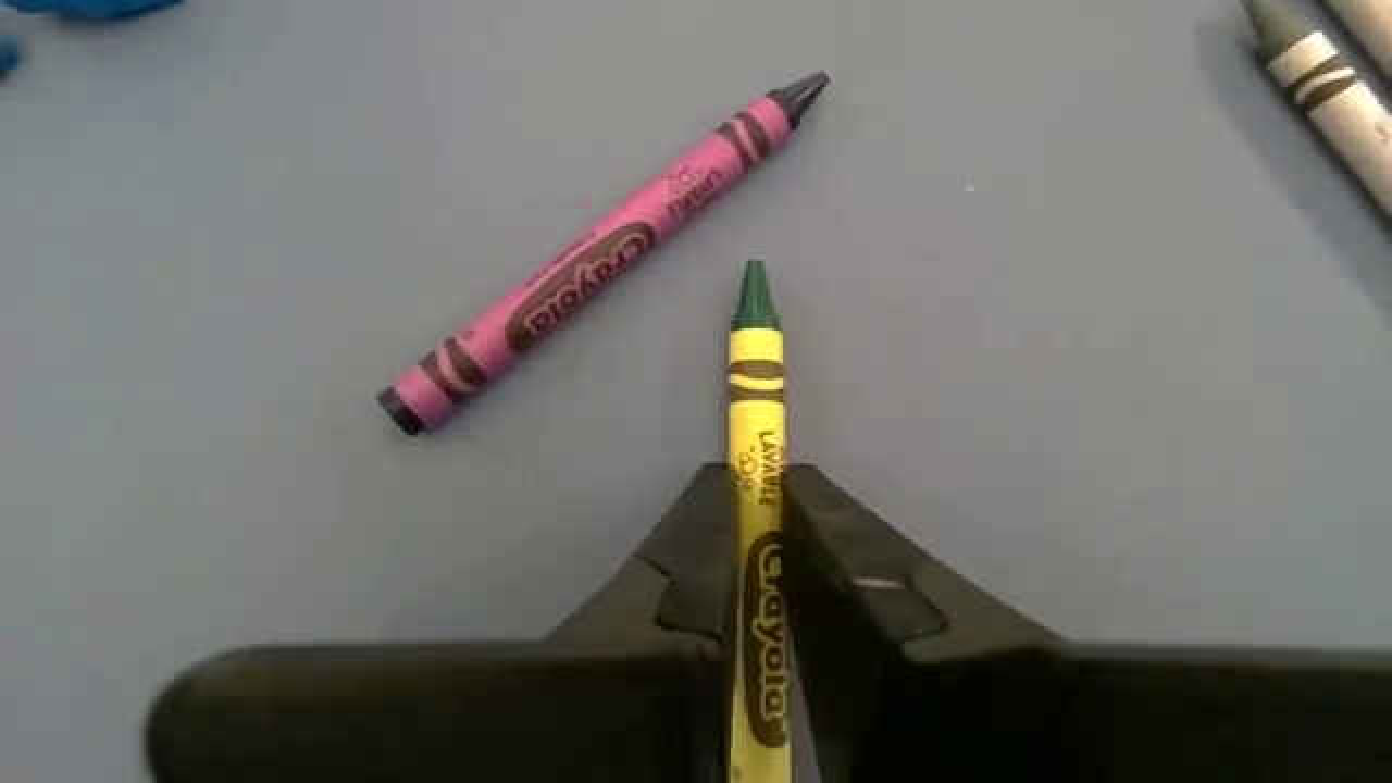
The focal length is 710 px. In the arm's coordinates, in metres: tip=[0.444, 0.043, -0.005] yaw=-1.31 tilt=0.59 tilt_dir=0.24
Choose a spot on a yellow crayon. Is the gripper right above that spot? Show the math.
Yellow crayon: pixel (757, 381)
Where the gripper would land: (766, 509)
Gap right in the image ~ -0.002 m
Gap up in the image ~ 0.018 m
Image right, in the arm's axes = (cos(yaw), sin(yaw)) = (cos(-1.31), sin(-1.31)) = (0.258, -0.966)
Image up, in the arm's axes = (-sin(yaw), cos(yaw)) = (0.966, 0.258)
Move = gap right * image right + gap up * image up = -0.002 * (0.258, -0.966) + 0.018 * (0.966, 0.258) = (0.017, 0.007) m
Goal = tip + move = (0.444, 0.043) + (0.017, 0.007) = (0.461, 0.050) m
Length of the move = sqrt(0.017**2 + 0.007**2) = 0.018 m
Lined up (within 0.02 m)? 0.018 < 0.02, so yes
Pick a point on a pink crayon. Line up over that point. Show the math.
Pink crayon: pixel (599, 257)
Where the gripper would land: (766, 509)
Gap right in the image ~ -0.026 m
Gap up in the image ~ 0.038 m
Image right, in the arm's axes = (cos(yaw), sin(yaw)) = (cos(-1.31), sin(-1.31)) = (0.258, -0.966)
Image up, in the arm's axes = (-sin(yaw), cos(yaw)) = (0.966, 0.258)
Move = gap right * image right + gap up * image up = -0.026 * (0.258, -0.966) + 0.038 * (0.966, 0.258) = (0.030, 0.035) m
Goal = tip + move = (0.444, 0.043) + (0.030, 0.035) = (0.474, 0.078) m
Length of the move = sqrt(0.030**2 + 0.035**2) = 0.046 m
Lined up already (within 0.02 m)? 0.046 >= 0.02, so no
